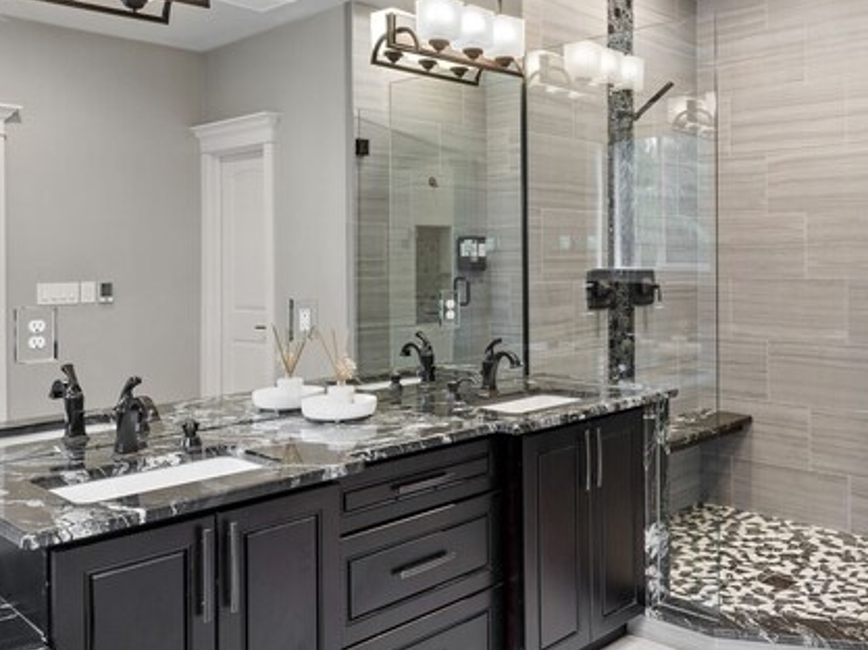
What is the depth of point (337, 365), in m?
2.973
